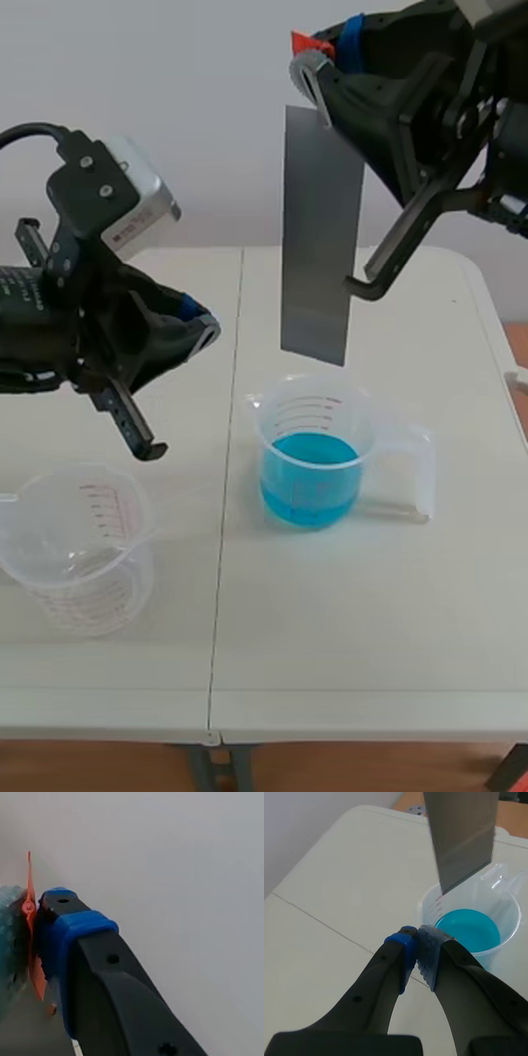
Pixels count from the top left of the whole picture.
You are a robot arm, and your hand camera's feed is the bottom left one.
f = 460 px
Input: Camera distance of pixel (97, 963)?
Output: approximately 90 millimetres
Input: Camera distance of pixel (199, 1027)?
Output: approximately 680 millimetres
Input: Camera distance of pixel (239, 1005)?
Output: approximately 643 millimetres
